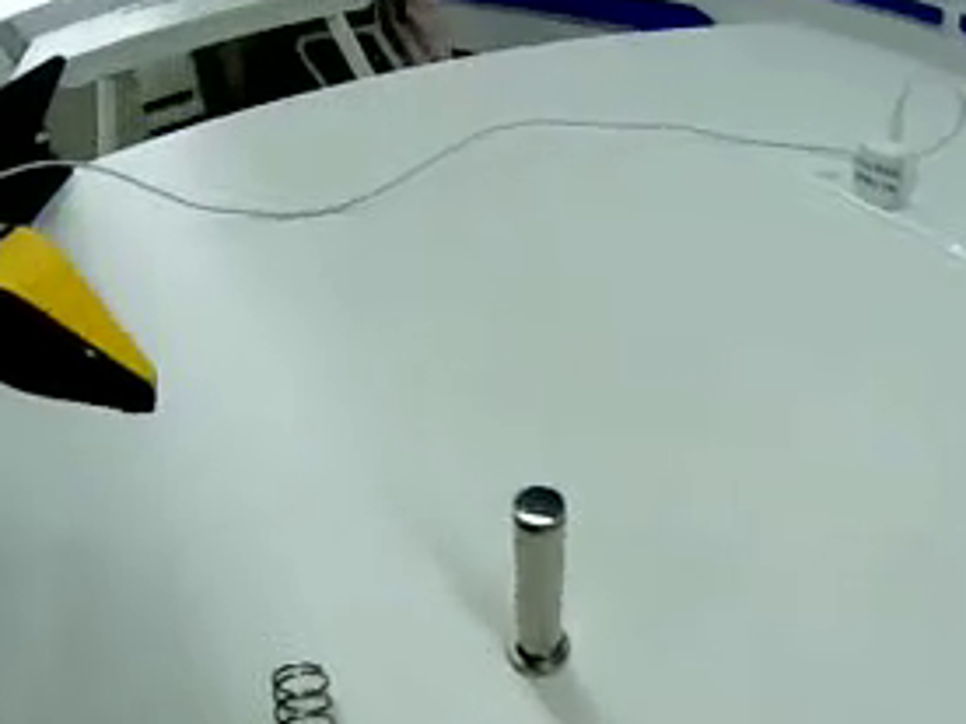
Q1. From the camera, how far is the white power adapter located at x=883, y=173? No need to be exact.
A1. 37 cm.

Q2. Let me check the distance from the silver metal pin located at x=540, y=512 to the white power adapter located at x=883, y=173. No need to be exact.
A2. 38 cm.

